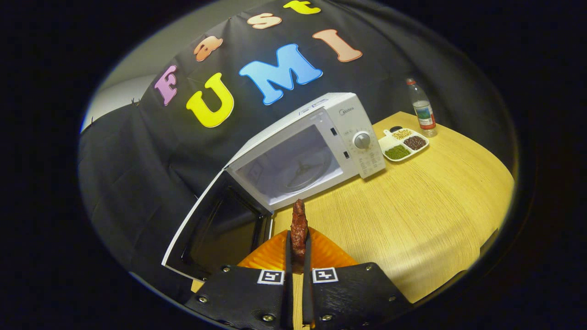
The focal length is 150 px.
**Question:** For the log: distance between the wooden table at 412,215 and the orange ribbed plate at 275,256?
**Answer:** 274 millimetres.

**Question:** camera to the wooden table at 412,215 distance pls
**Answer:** 216 millimetres.

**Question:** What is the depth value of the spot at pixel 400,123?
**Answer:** 478 millimetres.

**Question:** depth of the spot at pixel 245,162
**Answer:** 366 millimetres.

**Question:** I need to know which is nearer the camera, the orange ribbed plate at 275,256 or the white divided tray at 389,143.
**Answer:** The orange ribbed plate.

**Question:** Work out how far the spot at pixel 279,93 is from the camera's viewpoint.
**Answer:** 644 millimetres.

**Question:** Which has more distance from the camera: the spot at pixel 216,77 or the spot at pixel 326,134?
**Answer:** The spot at pixel 216,77.

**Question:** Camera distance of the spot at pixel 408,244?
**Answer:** 178 millimetres.

